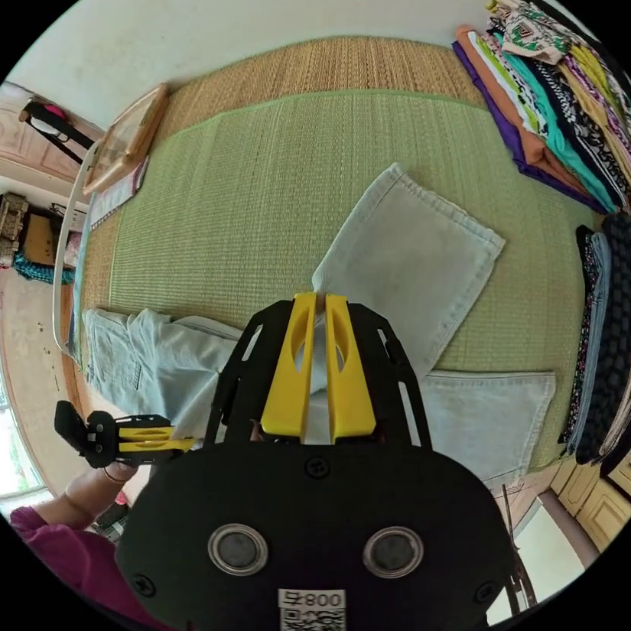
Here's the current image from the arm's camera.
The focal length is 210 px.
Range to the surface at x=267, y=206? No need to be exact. ~30 centimeters
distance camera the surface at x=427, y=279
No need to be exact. ~25 centimeters
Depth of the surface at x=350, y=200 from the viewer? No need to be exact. ~27 centimeters
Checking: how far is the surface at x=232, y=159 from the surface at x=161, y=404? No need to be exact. ~48 centimeters
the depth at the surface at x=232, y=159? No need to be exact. ~31 centimeters
